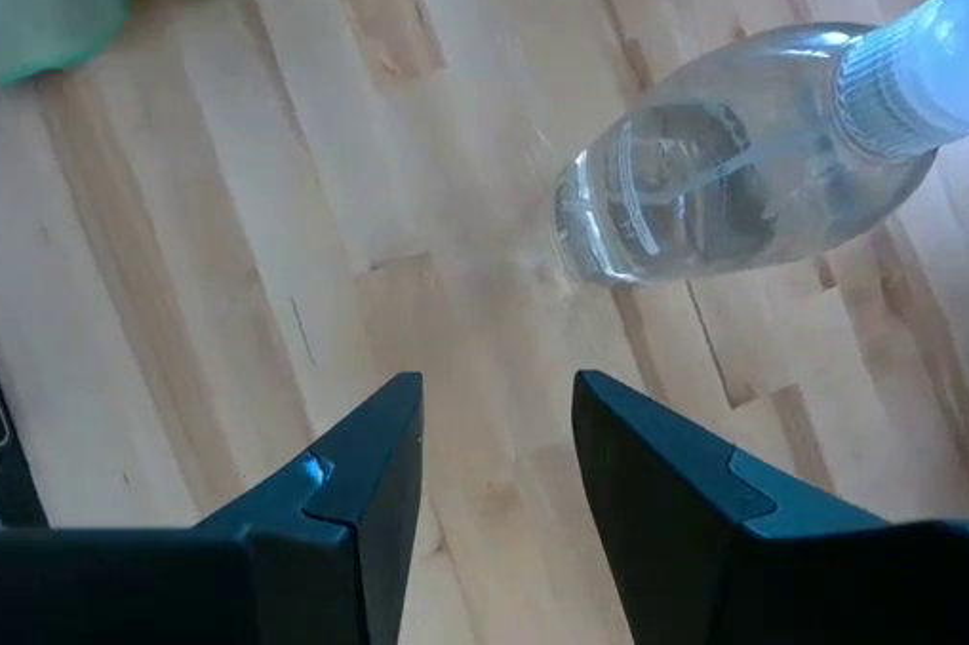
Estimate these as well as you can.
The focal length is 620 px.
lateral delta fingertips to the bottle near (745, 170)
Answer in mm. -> 73 mm right.
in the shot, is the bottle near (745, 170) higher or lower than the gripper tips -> Higher.
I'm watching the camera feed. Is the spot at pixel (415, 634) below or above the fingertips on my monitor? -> Below.
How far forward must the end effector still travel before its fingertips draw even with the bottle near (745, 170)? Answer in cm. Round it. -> 9 cm.
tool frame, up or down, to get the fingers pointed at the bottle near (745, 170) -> Up.
